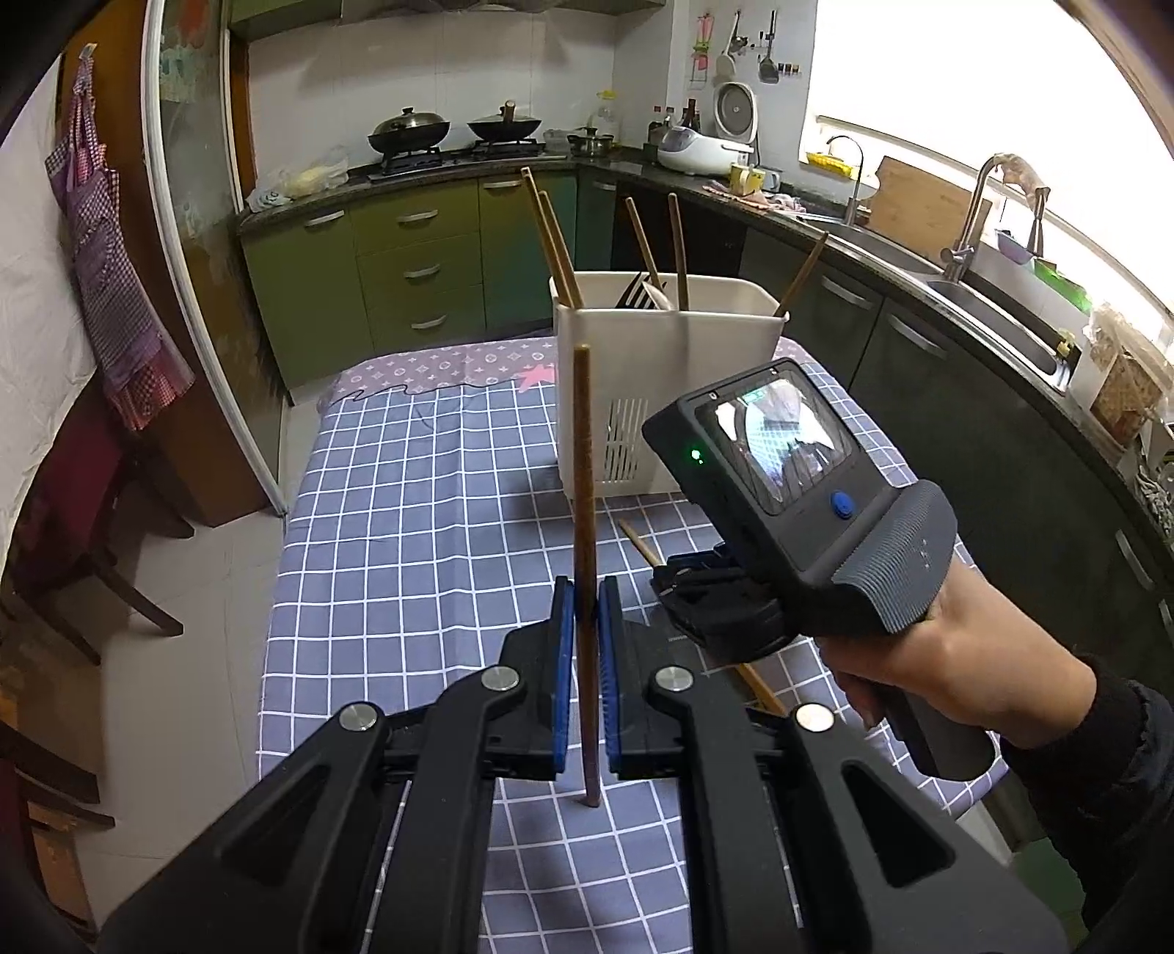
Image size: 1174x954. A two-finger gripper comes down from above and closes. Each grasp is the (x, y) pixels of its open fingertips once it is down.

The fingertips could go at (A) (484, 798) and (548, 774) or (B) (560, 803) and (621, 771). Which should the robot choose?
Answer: B

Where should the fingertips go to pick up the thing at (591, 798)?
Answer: [[566, 800], [619, 779]]

